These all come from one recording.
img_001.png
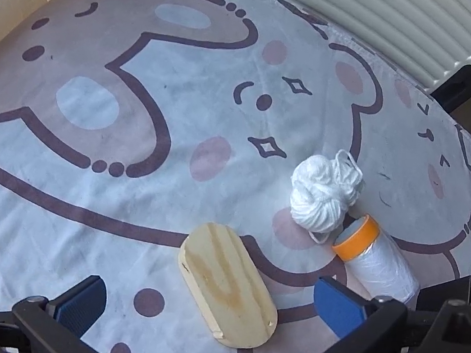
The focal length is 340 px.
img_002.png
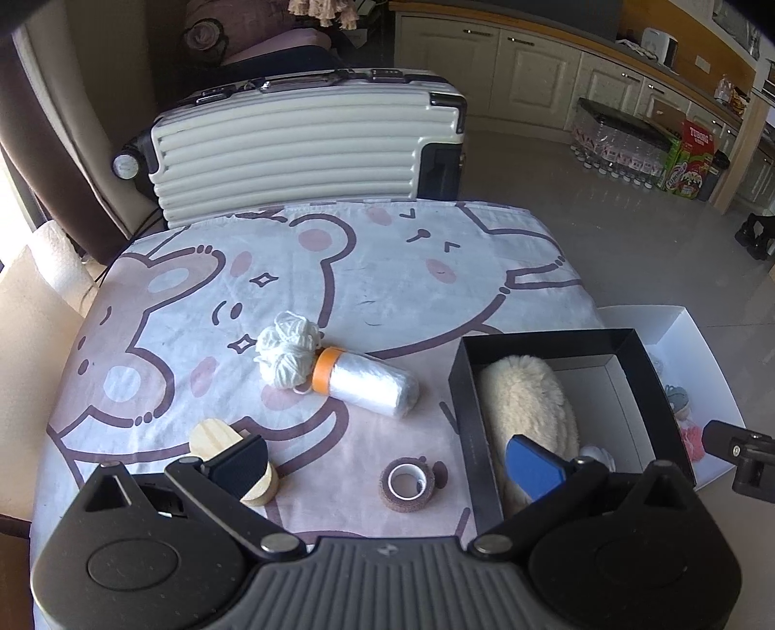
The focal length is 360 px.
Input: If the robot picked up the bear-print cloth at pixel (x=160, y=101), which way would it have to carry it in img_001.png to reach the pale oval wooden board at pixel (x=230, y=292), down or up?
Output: Down.
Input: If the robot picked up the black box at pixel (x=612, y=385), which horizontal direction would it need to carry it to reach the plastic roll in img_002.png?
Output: Left.
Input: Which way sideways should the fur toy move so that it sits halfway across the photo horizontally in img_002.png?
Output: Left.
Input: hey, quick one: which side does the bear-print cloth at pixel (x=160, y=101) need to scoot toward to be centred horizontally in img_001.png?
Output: Right.
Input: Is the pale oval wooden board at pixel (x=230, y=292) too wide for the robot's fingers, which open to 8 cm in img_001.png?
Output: No.
